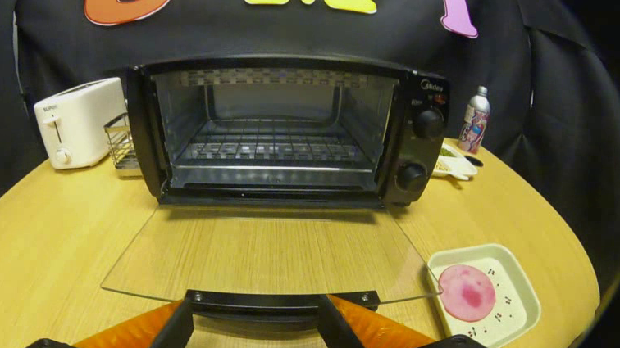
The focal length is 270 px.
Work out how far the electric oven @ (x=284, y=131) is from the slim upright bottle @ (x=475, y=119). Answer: approx. 435 millimeters
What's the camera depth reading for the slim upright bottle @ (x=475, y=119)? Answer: approx. 500 millimeters
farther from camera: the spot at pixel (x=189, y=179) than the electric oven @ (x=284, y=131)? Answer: no
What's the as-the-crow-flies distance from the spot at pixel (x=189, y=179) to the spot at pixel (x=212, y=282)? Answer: approx. 140 millimeters
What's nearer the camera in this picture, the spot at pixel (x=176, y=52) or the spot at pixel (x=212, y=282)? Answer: the spot at pixel (x=212, y=282)
